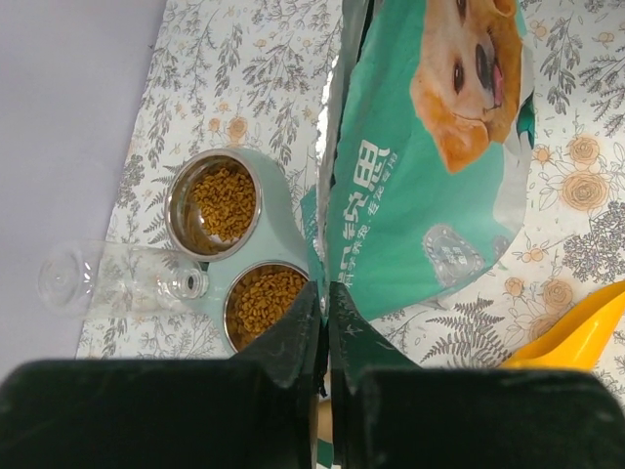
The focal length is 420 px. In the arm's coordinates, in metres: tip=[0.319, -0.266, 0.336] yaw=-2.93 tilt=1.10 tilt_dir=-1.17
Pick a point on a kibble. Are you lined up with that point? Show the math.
Kibble: pixel (267, 298)
Going straight down, the gripper lands at: (430, 310)
Offset right in the picture ≈ -0.176 m
Offset up in the picture ≈ 0.013 m
Picture right, in the arm's axes = (cos(yaw), sin(yaw)) = (cos(-2.93), sin(-2.93)) = (-0.978, -0.210)
Picture up, in the arm's axes = (-sin(yaw), cos(yaw)) = (0.210, -0.978)
Move = offset right × picture right + offset up × picture up = -0.176 × (-0.978, -0.210) + 0.013 × (0.210, -0.978) = (0.175, 0.024) m
Goal = tip + move = (0.319, -0.266) + (0.175, 0.024) = (0.494, -0.242) m
Length of the move = √(0.175² + 0.024²) = 0.177 m
Lined up (within 0.02 m)? 0.177 ≥ 0.02, so no
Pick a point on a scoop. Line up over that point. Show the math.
Scoop: pixel (568, 347)
Going straight down, the gripper lands at: (430, 310)
Offset right in the picture ≈ 0.119 m
Offset up in the picture ≈ -0.032 m
Picture right, in the arm's axes = (cos(yaw), sin(yaw)) = (cos(-2.93), sin(-2.93)) = (-0.978, -0.210)
Picture up, in the arm's axes = (-sin(yaw), cos(yaw)) = (0.210, -0.978)
Move = offset right × picture right + offset up × picture up = 0.119 × (-0.978, -0.210) + (-0.032) × (0.210, -0.978) = (-0.123, 0.006) m
Goal = tip + move = (0.319, -0.266) + (-0.123, 0.006) = (0.196, -0.260) m
Length of the move = √((-0.123)² + 0.006²) = 0.123 m
Lined up before the move (within 0.02 m)? 0.123 ≥ 0.02, so no
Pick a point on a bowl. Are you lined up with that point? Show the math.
Bowl: pixel (206, 248)
Going straight down, the gripper lands at: (430, 310)
Offset right in the picture ≈ -0.258 m
Offset up in the picture ≈ 0.074 m
Picture right, in the arm's axes = (cos(yaw), sin(yaw)) = (cos(-2.93), sin(-2.93)) = (-0.978, -0.210)
Picture up, in the arm's axes = (-sin(yaw), cos(yaw)) = (0.210, -0.978)
Move = offset right × picture right + offset up × picture up = -0.258 × (-0.978, -0.210) + 0.074 × (0.210, -0.978) = (0.268, -0.018) m
Goal = tip + move = (0.319, -0.266) + (0.268, -0.018) = (0.587, -0.284) m
Length of the move = √(0.268² + (-0.018)²) = 0.269 m
Lined up (within 0.02 m)? 0.269 ≥ 0.02, so no
